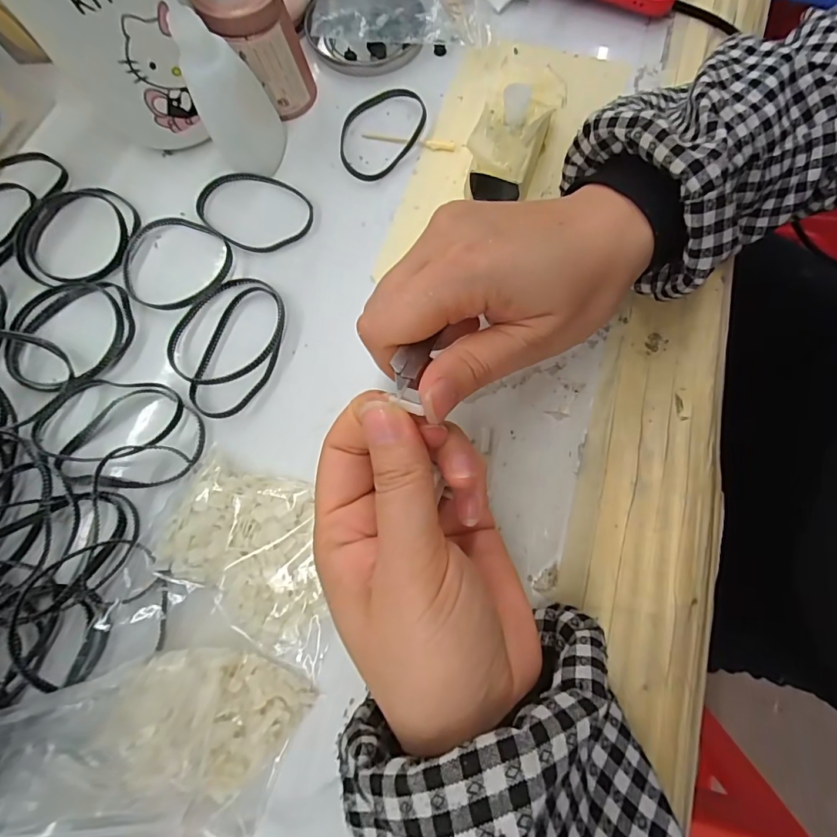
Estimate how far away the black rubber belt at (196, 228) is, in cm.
25.7
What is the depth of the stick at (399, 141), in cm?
28.7
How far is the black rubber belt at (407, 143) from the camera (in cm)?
28.7
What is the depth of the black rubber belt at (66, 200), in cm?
25.9
